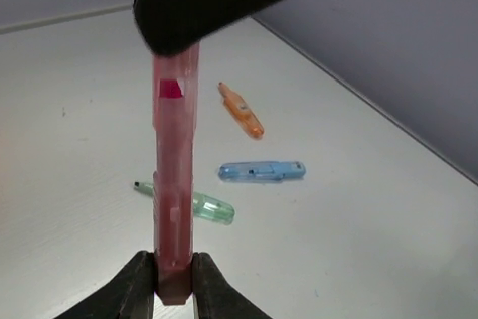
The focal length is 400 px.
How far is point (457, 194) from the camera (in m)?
0.568
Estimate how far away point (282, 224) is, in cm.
46.3
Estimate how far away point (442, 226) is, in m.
0.520
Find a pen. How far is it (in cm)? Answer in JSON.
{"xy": [209, 208], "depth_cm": 44.4}
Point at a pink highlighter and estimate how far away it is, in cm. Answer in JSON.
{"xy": [176, 72], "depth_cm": 11.0}
